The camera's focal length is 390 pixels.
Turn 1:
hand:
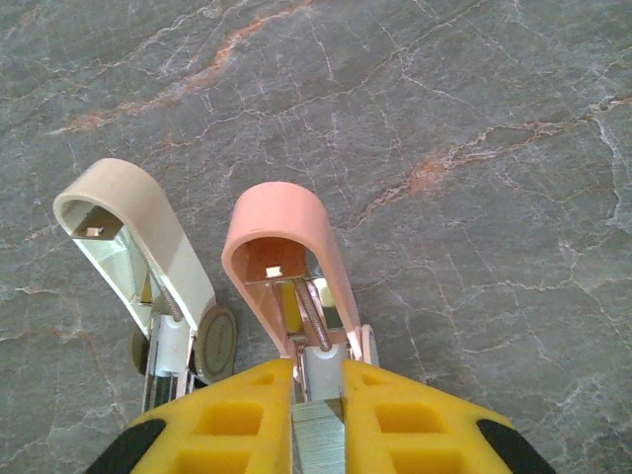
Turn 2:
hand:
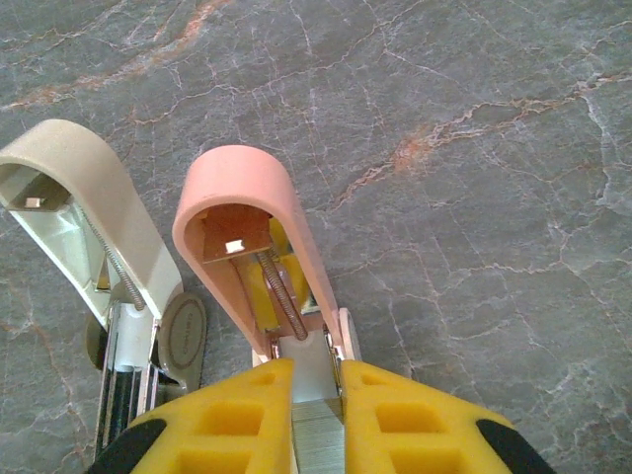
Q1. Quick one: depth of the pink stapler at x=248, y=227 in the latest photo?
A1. 7.6 cm

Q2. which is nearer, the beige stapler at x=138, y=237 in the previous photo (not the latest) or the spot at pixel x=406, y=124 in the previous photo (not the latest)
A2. The beige stapler at x=138, y=237 in the previous photo (not the latest)

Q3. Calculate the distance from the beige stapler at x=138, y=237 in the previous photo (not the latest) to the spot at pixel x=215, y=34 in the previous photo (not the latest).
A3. 13.5 cm

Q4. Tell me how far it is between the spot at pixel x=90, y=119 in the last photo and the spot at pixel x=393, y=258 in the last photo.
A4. 14.1 cm

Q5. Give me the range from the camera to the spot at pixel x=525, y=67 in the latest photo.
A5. 13.8 cm

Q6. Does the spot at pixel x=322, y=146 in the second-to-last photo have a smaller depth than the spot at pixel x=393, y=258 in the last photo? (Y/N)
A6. N

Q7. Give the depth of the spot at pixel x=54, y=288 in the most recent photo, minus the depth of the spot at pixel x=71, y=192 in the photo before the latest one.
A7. 5.8 cm

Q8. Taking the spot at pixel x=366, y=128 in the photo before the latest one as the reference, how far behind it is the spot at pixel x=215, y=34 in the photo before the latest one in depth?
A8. 3.1 cm

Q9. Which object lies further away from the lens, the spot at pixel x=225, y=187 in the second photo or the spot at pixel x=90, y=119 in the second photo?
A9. The spot at pixel x=90, y=119 in the second photo

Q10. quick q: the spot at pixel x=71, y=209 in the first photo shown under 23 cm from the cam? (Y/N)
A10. Y

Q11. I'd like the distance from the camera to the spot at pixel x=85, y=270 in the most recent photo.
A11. 10.5 cm

